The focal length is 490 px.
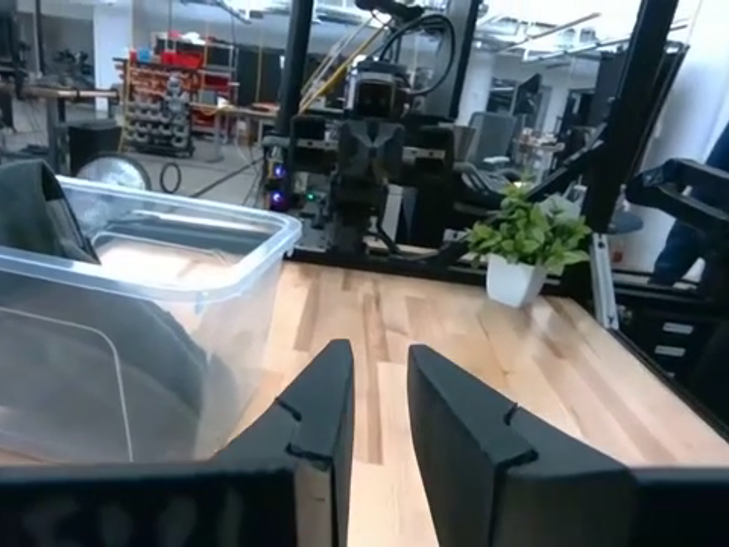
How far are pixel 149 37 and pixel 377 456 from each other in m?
4.459

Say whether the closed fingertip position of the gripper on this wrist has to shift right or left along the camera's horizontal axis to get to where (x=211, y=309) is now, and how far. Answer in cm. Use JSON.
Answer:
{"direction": "left", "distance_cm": 9.5}

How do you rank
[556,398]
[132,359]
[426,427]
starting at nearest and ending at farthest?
[426,427]
[132,359]
[556,398]

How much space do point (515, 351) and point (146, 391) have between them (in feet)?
1.274

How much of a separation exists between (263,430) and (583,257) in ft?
2.069

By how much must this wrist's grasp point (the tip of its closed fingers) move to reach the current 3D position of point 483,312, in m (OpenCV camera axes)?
(0.144, 0.029, 0.516)

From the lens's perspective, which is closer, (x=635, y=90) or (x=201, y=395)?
(x=201, y=395)

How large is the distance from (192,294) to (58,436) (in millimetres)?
145

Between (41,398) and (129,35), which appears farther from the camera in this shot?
(129,35)

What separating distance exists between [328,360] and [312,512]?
1.95 inches

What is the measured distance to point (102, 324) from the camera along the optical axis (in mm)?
266

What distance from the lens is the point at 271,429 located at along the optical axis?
66 mm

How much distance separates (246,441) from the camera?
6.3 cm

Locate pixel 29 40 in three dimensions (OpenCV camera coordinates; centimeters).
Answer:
(-279.0, -194.2, 393.7)

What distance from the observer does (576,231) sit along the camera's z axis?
684 millimetres

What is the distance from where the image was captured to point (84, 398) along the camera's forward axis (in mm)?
289

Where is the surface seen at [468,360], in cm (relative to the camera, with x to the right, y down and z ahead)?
(10.5, 8.9, 50.4)

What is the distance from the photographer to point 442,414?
0.080m

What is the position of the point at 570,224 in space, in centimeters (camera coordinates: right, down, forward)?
(28.0, -6.7, 68.5)

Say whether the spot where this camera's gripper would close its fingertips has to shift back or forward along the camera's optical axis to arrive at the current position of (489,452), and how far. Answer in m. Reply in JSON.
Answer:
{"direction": "back", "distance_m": 0.046}

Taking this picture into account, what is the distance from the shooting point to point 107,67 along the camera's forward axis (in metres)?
3.973

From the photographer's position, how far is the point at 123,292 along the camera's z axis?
0.249 metres

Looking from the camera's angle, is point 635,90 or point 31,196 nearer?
point 31,196

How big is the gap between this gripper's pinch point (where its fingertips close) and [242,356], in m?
0.264

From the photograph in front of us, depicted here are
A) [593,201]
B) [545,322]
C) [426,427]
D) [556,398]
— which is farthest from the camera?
[593,201]

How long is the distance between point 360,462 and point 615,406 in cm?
26.3

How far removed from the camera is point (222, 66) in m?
3.800
